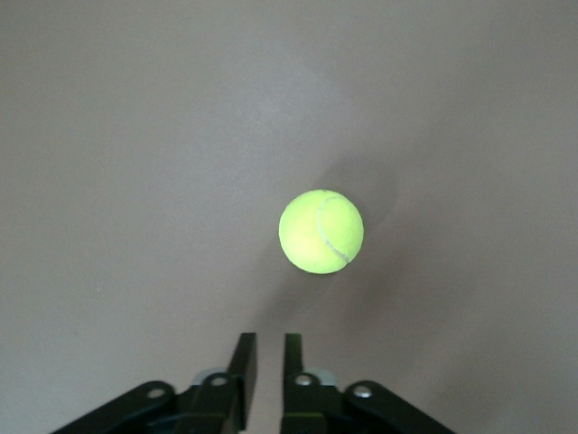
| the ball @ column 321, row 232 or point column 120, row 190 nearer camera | The ball @ column 321, row 232. |
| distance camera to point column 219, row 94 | 299 millimeters. |
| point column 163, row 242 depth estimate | 310 millimeters. |
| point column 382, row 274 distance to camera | 309 millimeters. |
